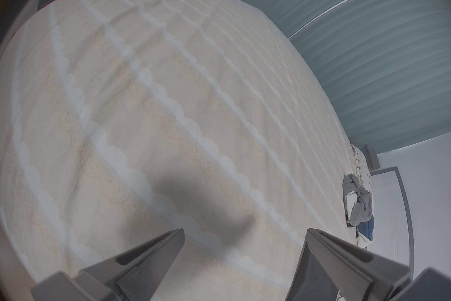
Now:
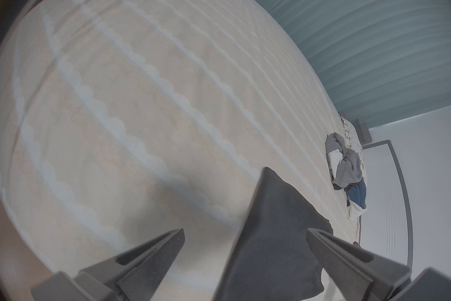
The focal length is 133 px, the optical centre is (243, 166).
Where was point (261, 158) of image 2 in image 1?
[305, 227]
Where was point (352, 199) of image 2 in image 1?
[360, 231]
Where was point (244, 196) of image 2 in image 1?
[295, 262]
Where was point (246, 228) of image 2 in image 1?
[295, 285]
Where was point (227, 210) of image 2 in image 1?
[285, 275]
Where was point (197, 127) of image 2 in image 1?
[270, 219]
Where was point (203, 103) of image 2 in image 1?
[272, 193]
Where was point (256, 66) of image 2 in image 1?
[299, 128]
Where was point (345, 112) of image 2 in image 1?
[355, 137]
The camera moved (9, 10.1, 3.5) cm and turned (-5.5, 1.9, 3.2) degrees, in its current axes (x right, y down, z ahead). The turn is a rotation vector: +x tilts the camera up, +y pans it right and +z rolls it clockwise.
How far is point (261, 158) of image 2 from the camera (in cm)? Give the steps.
Match in image 1: (305, 227)
Lens distortion: too large to triangulate
Depth by eye ≈ 21.1 cm
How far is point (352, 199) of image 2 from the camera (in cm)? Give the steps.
Match in image 1: (360, 231)
Lens distortion: too large to triangulate
Depth by eye ≈ 56.8 cm
